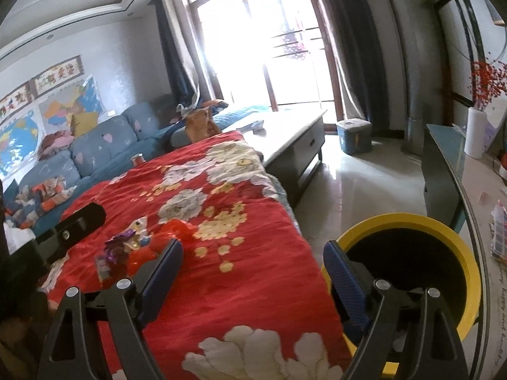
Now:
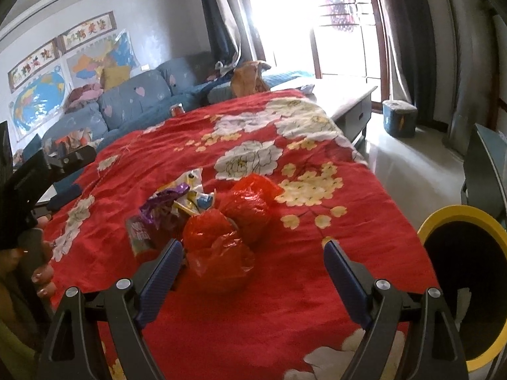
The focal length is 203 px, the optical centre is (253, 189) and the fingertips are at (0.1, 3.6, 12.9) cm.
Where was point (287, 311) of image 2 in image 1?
[193, 313]
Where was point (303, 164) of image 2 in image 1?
[219, 206]
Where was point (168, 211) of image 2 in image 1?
[122, 250]
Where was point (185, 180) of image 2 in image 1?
[133, 226]
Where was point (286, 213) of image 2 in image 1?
[199, 245]
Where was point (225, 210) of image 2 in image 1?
[152, 246]
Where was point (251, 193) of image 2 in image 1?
[169, 234]
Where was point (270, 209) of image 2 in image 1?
[185, 243]
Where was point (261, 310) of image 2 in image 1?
[176, 314]
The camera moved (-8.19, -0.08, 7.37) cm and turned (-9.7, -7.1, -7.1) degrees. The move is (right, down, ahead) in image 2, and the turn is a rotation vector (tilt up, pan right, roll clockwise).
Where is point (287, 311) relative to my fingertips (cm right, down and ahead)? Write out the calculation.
Same point in image 1: (193, 313)
Lens distortion: too large to triangulate
Depth: about 13.2 cm
Right of the camera: about 2.6 cm
Down from the camera: about 9.2 cm
From the fingertips = (right, down, depth) - fingertips = (2.6, 9.2, 13.2) - (0.1, 3.6, 12.9) = (2.5, 5.6, 0.3) cm
Would closing now pinch that exact spot? no
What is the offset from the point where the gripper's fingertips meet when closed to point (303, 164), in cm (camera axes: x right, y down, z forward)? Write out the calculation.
Same point in image 1: (219, 206)
Lens distortion: small
Without the rotation = (219, 206) rotated by (9.7, 7.1, 7.1) degrees = (245, 169)
Parallax in x = 245 - 303 = -58 px
Pixels from centre = 245 - 253 = -8 px
Depth = (focal length * move right - pixels from centre * move ahead) / parallax = (203 * (-8.19) - (-8) * 7.37) / (-58) = (-1662.57 - (-58.96)) / (-58) = -1603.61 / (-58) = 27.6 cm
Right of the camera: about 7.0 cm
Down from the camera: about -3.4 cm
From the fingertips = (right, down, depth) - fingertips = (7.0, -3.4, 27.6) - (0.1, 3.6, 12.9) = (6.9, -7.0, 14.7) cm
Would closing now pinch that exact spot? no
